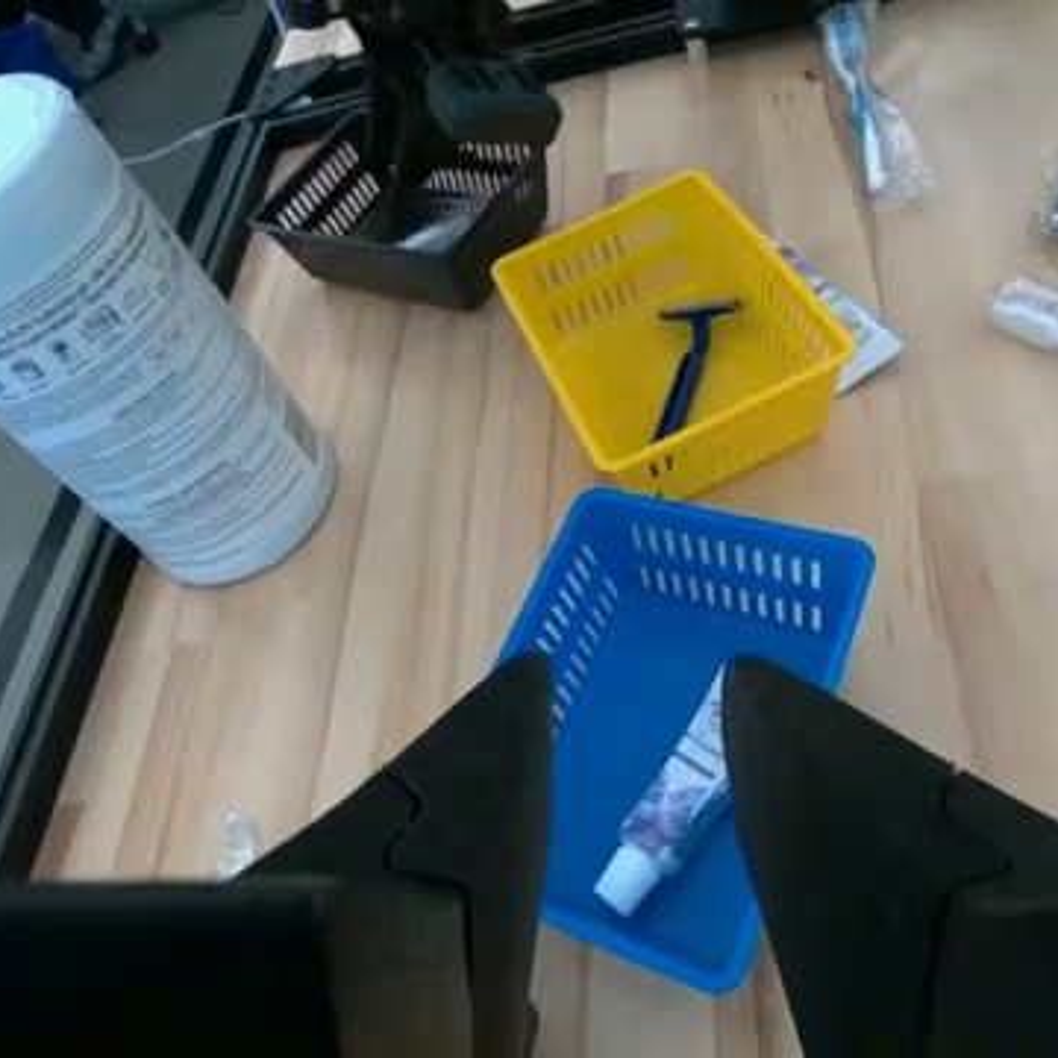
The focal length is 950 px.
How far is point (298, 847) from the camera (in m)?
0.065
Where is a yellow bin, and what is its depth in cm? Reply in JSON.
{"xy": [668, 251], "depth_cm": 47.7}
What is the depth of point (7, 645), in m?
1.680
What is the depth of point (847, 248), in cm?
48.1
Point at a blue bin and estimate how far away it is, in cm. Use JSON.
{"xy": [680, 586], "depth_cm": 38.4}
